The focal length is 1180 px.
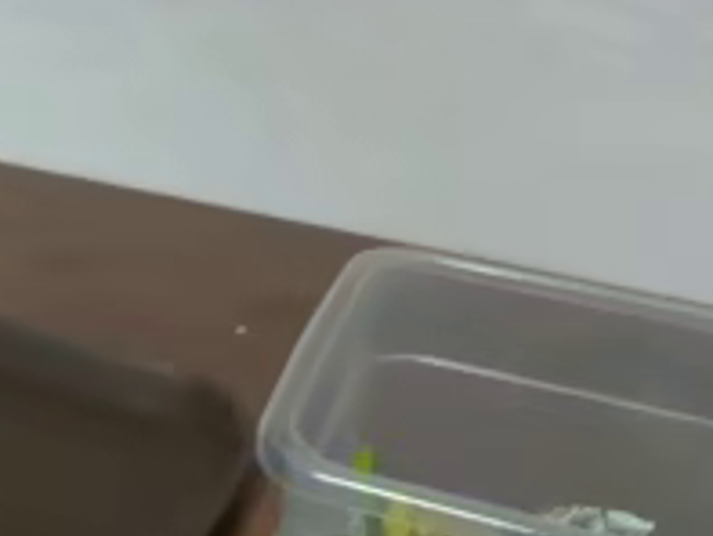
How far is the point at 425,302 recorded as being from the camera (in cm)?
34.8

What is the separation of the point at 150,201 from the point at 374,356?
1.056 feet

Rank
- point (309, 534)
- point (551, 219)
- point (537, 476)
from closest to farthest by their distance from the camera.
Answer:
point (309, 534) → point (537, 476) → point (551, 219)

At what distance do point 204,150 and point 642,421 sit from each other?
33.1 cm

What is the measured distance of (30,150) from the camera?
2.115 ft

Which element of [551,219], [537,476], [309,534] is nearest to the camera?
[309,534]

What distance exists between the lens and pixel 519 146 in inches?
23.50

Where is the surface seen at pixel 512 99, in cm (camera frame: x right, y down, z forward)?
(7.3, -8.0, 58.9)

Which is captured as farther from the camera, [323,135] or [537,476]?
[323,135]

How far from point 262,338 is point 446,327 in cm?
17.2

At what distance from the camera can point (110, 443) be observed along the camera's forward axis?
41.9 centimetres

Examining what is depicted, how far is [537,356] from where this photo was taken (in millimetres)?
356

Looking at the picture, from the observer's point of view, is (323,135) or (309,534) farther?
(323,135)

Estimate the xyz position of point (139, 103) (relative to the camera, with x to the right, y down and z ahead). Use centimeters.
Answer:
(-11.6, -8.6, 62.3)

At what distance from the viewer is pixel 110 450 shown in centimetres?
41.5

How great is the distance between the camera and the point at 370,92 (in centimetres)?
60.0

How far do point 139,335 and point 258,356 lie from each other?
2.06 inches

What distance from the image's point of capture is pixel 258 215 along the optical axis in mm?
631

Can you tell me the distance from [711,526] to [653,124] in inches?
10.13

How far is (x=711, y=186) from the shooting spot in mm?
589

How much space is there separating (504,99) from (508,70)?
0.046 feet

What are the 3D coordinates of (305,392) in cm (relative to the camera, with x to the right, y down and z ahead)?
(-1.2, 3.0, 27.7)
